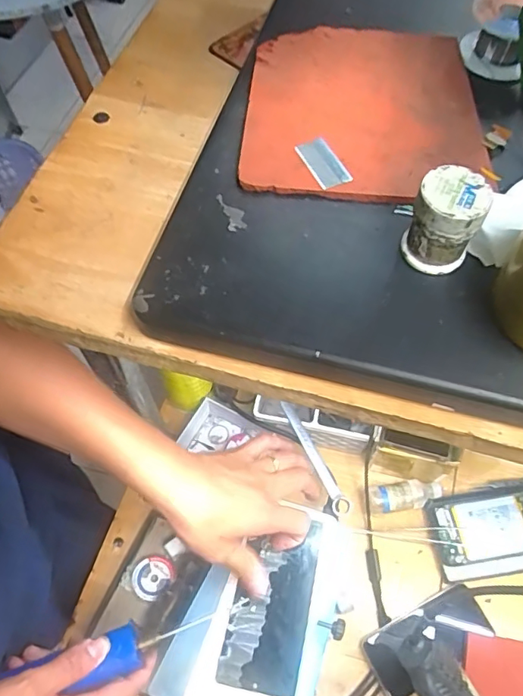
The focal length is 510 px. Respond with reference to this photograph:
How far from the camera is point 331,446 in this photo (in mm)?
648

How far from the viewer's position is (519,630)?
1.748 ft

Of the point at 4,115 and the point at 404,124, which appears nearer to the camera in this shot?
the point at 404,124

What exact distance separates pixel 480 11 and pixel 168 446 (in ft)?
1.244

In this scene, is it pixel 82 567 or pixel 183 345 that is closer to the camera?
pixel 183 345

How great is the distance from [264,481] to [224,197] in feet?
0.832

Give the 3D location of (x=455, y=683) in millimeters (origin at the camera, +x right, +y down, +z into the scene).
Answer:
(163, 284, 400)

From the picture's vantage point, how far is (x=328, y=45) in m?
0.369

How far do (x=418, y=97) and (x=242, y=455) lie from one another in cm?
31.3

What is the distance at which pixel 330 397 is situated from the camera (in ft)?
0.857

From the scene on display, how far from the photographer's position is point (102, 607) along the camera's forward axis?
56.4 centimetres

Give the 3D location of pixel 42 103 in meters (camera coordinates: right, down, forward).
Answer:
(-0.762, -0.847, 1.905)

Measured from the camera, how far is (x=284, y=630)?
1.407 ft

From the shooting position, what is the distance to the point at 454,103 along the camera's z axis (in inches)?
13.11

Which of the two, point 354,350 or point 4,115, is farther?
point 4,115

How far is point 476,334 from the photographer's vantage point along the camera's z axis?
249mm

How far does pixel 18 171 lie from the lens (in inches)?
59.37

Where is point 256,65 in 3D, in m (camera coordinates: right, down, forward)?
(-0.003, -0.188, 0.359)

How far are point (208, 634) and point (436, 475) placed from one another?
324 millimetres

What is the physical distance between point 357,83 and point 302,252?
0.457ft

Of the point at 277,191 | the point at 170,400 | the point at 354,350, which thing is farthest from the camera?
the point at 170,400

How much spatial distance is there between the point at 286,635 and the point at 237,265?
332mm

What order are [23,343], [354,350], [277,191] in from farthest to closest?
[23,343] > [277,191] > [354,350]
